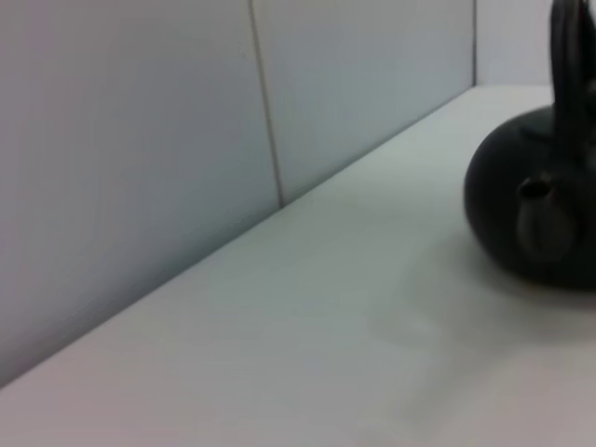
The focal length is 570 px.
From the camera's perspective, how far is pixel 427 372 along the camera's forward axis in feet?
0.95

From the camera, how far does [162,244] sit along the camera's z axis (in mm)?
419

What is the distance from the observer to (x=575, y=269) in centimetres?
30.5

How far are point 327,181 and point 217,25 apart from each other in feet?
0.61

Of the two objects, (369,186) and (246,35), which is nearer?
(246,35)

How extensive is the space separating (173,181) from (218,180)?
43mm

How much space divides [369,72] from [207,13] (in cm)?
21.5

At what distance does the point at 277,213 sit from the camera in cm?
49.4

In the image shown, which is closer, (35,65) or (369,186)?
(35,65)

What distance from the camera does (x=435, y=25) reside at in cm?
65.3

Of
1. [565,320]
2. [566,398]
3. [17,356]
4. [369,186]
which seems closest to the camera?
[566,398]

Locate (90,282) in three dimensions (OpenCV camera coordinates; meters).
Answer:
(-0.134, 0.038, 0.381)

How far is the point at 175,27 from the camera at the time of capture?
391mm

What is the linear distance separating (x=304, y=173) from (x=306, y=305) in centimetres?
19.6

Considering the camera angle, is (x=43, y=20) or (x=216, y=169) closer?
(x=43, y=20)

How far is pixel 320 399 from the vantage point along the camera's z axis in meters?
0.28

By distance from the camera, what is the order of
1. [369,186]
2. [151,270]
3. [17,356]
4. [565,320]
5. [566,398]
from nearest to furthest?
[566,398]
[565,320]
[17,356]
[151,270]
[369,186]

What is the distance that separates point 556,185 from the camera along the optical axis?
291 mm

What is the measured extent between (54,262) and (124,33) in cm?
15.2

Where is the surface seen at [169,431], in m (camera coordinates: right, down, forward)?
(-0.060, 0.101, 0.280)

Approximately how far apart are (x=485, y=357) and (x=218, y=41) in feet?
0.94

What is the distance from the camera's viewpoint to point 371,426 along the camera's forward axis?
26.2cm

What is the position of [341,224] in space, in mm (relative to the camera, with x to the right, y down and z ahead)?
(40, -1, 454)
